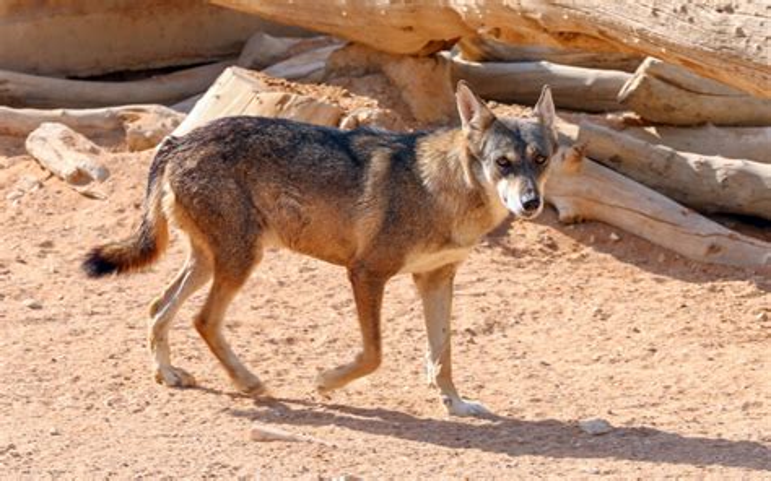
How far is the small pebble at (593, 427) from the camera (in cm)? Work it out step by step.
Edge pixels: (580, 428), (611, 424)
Actual size ≈ 15.7 cm
Size in the image = √((611 - 580)² + (428 - 424)²) = 31 px
Focal length ≈ 1650 px
Depth = focal length · actual size / size in the image = 1650 · 15.7 / 31 = 835.6 cm
